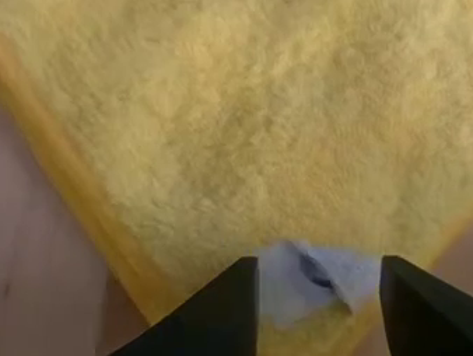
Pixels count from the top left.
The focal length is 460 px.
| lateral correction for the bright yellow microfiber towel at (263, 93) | Left. |
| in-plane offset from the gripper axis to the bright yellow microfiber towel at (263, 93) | Left: 1.6 cm, up: 3.9 cm. |
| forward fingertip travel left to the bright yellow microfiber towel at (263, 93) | 3.1 cm. |
